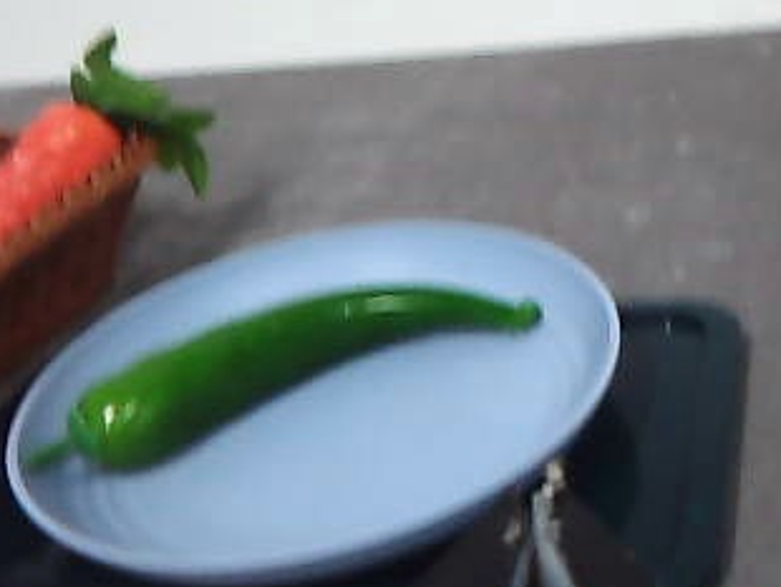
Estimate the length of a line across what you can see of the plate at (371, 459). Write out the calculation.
Actual size ≈ 19.1 cm
Opposite edges: (20, 503), (612, 305)
Apparent size = √((612 − 20)² + (503 − 305)²) = 624 px
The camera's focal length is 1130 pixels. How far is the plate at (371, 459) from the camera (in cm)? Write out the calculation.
Distance from the camera = focal length × actual size / apparent size = 1130 × 19.1 / 624 = 34.6 cm
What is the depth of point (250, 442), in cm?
38.2
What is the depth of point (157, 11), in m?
0.759
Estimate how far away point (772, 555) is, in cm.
31.1
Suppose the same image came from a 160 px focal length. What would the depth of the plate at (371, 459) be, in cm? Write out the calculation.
Distance from the camera = focal length × actual size / apparent size = 160 × 19.1 / 624 = 4.9 cm
